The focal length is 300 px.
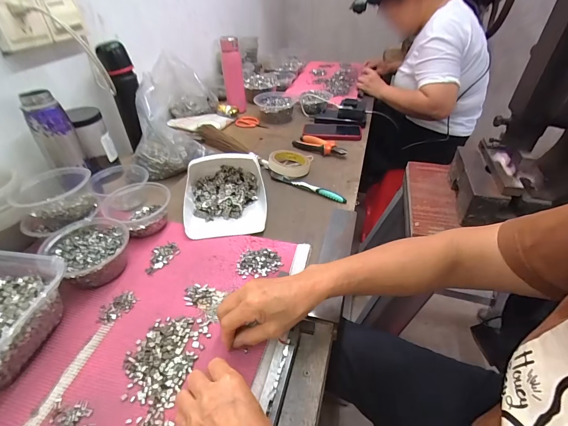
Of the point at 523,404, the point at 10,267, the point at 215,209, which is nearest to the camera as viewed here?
the point at 523,404

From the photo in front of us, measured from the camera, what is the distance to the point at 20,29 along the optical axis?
53.5cm

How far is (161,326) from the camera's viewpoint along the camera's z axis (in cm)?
40.3

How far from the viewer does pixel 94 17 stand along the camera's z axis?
67.6cm

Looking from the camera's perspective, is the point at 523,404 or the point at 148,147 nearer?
the point at 523,404

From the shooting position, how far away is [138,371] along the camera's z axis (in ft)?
1.17

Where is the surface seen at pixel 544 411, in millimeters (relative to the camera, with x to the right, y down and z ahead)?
(214, 164, 248)

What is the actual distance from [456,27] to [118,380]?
1181mm

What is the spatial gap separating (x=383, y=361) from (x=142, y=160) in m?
0.63

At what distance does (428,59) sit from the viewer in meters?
0.96

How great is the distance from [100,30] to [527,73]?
88.5cm

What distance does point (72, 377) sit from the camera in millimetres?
360

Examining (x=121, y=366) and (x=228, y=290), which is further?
(x=228, y=290)

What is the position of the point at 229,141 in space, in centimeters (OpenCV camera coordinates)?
(-14.4, -18.8, 79.4)

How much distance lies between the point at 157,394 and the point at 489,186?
2.122 feet

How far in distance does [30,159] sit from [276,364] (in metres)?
0.60

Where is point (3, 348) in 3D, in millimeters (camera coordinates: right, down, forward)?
(-309, 149, 333)

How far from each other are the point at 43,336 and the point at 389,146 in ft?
3.69

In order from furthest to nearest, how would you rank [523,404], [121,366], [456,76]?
[456,76]
[121,366]
[523,404]

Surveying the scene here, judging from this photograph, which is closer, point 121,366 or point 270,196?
point 121,366

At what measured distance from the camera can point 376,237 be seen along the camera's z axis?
3.179 feet

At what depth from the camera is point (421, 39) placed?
975mm

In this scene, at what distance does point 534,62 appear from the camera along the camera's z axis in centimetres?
53.5
